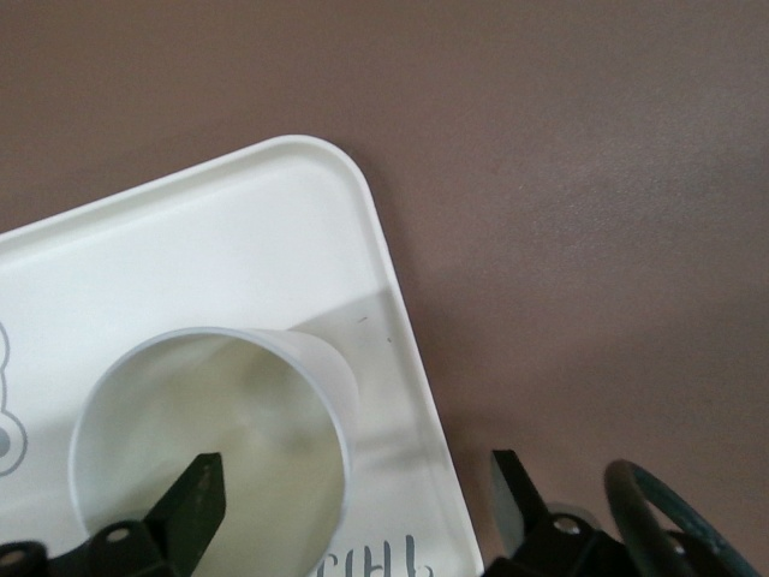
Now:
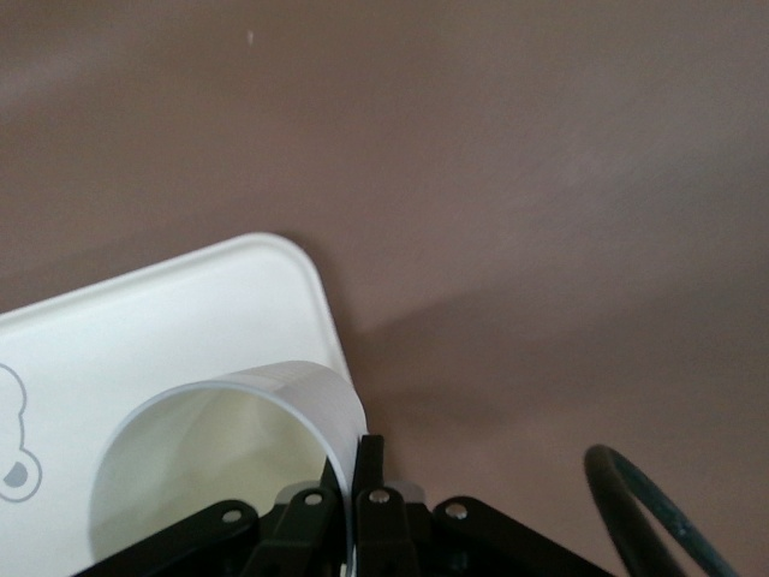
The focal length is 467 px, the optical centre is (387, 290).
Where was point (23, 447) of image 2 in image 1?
[5, 410]
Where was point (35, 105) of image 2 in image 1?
out of view
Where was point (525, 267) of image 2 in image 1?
[638, 186]
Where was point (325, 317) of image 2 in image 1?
[378, 246]
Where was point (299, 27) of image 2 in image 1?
out of view
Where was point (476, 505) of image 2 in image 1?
on the gripper
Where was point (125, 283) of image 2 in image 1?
[130, 203]
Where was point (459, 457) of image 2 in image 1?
[546, 431]
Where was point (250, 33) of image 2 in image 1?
out of view
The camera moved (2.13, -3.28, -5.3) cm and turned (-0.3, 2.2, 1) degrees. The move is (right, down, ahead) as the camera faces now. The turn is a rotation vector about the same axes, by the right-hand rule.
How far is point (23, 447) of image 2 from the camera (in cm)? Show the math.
In image 1: (5, 410)
Lens distortion: small
With the camera's turn undone = (5, 410) rotated by (0.3, -2.2, -1) degrees = (-23, 418)
Parallax in x = -23 − 23 = -46 px
Pixels from centre = -23 − 387 = -410 px
Depth = (focal length × move right − pixels from centre × move ahead) ÷ parallax = (467 × 2.13 − (-410) × (-5.3)) ÷ (-46) = (994.71 − 2173) ÷ (-46) = -1178.29 ÷ (-46) = 25.6 cm
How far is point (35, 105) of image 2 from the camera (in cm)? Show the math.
In image 1: out of view, so can't triangulate
Depth ≈ 25.5 cm
